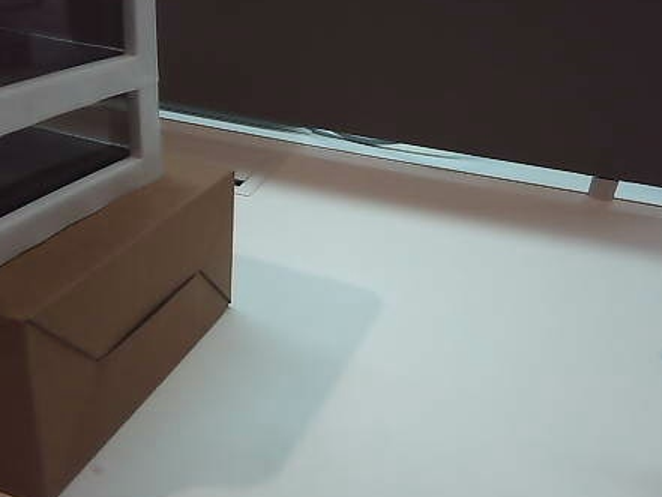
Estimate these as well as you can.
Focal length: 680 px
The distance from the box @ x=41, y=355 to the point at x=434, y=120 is 488 mm.
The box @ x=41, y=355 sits 247 mm from the camera.
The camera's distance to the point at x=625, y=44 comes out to 594 mm.
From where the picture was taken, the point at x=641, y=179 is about 645 mm away.
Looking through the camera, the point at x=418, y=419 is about 347 mm away.
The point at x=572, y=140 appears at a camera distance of 641 mm.
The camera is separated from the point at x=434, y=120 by 660 mm.
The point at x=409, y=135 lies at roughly 673 mm from the camera.
